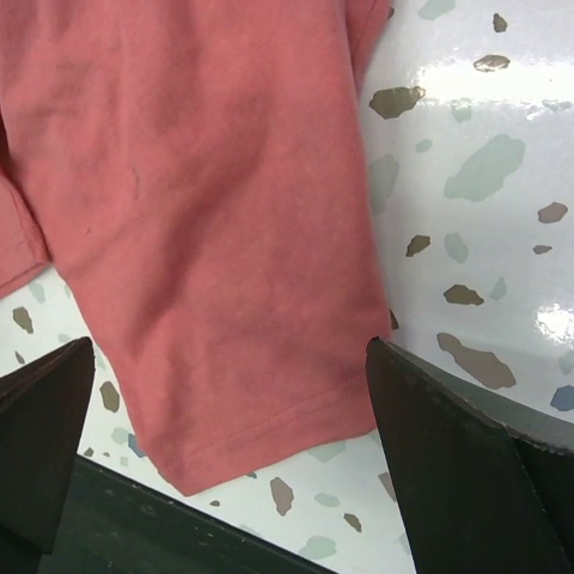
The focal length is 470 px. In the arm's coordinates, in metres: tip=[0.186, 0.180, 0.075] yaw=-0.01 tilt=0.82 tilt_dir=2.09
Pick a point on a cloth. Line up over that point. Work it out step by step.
Cloth: pixel (160, 148)
Spot straight below the gripper: (294, 314)
Offset right in the image ≈ -0.054 m
Offset up in the image ≈ 0.067 m
Image right, in the arm's axes = (cos(yaw), sin(yaw)) = (cos(-0.01), sin(-0.01)) = (1.000, -0.010)
Image up, in the arm's axes = (-sin(yaw), cos(yaw)) = (0.010, 1.000)
Move = offset right · image right + offset up · image up = -0.054 · (1.000, -0.010) + 0.067 · (0.010, 1.000) = (-0.053, 0.068) m
New position = tip + move = (0.186, 0.180) + (-0.053, 0.068) = (0.133, 0.248) m
Length of the move = √((-0.053)² + 0.068²) = 0.086 m
Lined up before the move (within 0.02 m)? 0.086 ≥ 0.02, so no
